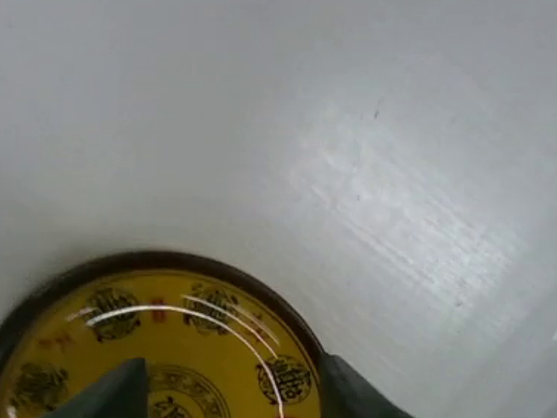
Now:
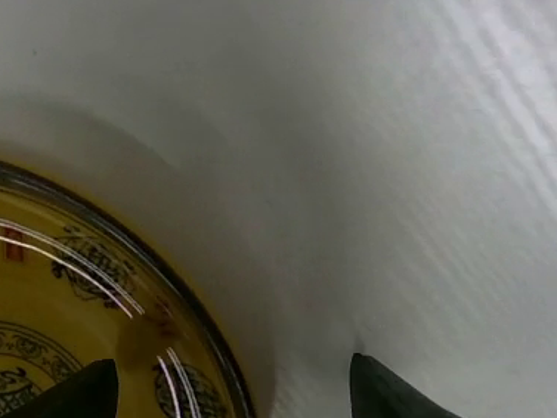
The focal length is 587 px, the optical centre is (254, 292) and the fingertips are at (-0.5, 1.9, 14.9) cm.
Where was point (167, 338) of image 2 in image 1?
[262, 341]
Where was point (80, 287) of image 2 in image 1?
[202, 326]
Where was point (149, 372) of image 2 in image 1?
[254, 371]
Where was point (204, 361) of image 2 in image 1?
[289, 346]
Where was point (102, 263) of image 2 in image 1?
[216, 303]
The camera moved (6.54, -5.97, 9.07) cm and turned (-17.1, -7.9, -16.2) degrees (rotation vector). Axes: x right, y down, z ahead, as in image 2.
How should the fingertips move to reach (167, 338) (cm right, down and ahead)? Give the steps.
Match in image 1: (262, 341)
Lens distortion: small
Corrected for the turn = (262, 341) rotated by (17.1, 7.9, 16.2) degrees = (355, 178)
Shift in x = 355 - 167 = 188 px
Pixels from centre = 355 - 254 = 101 px
Depth = (focal length × move right - pixels from centre × move ahead) / shift = (587 × 6.54 - 101 × 9.07) / 188 = (3838.98 - 916.07) / 188 = 2922.91 / 188 = 15.5 cm
Right of the camera = (x - centre x) × depth / focal length = (167 - 254) × 15.5 / 587 = -2.3 cm
Down from the camera = (y - centre y) × depth / focal length = (338 - 292) × 15.5 / 587 = 1.2 cm
From the fingertips = (right, down, depth) - fingertips = (-2.3, 1.2, 15.5) - (-0.5, 1.9, 14.9) = (-1.8, -0.7, 0.6) cm
Between the fingers? maybe
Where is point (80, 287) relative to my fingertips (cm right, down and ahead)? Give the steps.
Match in image 1: (202, 326)
Lens distortion: small
Corrected for the turn = (202, 326) rotated by (17.1, 7.9, 16.2) degrees = (300, 145)
Shift in x = 300 - 80 = 220 px
Pixels from centre = 300 - 254 = 46 px
Depth = (focal length × move right - pixels from centre × move ahead) / shift = (587 × 6.54 - 46 × 9.07) / 220 = (3838.98 - 417.22) / 220 = 3421.76 / 220 = 15.6 cm
Right of the camera = (x - centre x) × depth / focal length = (80 - 254) × 15.6 / 587 = -4.6 cm
Down from the camera = (y - centre y) × depth / focal length = (287 - 292) × 15.6 / 587 = -0.1 cm
From the fingertips = (right, down, depth) - fingertips = (-4.6, -0.1, 15.6) - (-0.5, 1.9, 14.9) = (-4.1, -2.0, 0.7) cm
Between the fingers? no
